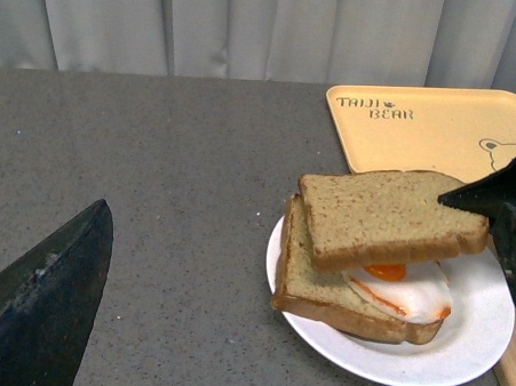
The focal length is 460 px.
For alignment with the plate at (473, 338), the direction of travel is right.
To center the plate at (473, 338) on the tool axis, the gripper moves 0.15 m right and 0.24 m down.
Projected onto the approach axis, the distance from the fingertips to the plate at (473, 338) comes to 0.14 m.
